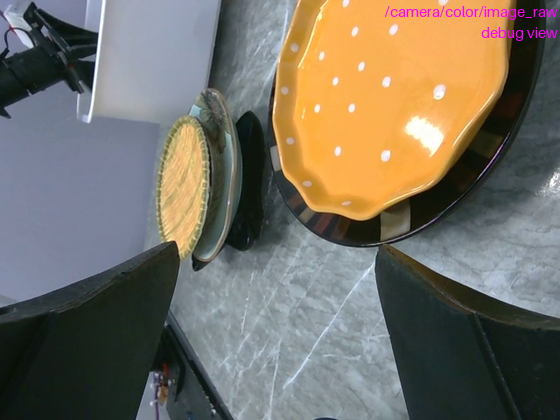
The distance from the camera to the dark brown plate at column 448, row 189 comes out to 0.187 meters.
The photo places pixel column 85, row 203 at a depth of 0.773 meters.
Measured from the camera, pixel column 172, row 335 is 0.608 meters away.
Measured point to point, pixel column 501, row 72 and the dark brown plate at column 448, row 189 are 0.063 meters apart.
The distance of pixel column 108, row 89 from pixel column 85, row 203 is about 0.434 meters.
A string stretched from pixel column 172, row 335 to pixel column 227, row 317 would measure 0.207 meters.
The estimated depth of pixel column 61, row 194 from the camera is 0.744 meters.
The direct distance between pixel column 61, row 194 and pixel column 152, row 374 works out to 0.429 meters.
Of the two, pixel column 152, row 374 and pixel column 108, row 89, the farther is pixel column 152, row 374.
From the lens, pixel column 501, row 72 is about 0.149 meters away.
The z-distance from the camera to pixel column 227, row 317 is 0.461 meters.
